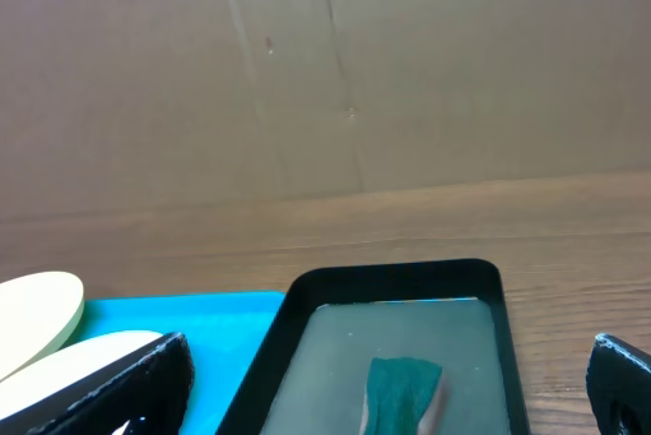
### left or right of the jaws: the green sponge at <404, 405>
Right

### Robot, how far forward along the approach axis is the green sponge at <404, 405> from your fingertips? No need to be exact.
11 cm

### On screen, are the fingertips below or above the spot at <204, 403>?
Above

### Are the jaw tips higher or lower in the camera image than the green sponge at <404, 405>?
Higher

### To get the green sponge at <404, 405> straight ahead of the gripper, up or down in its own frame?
Down

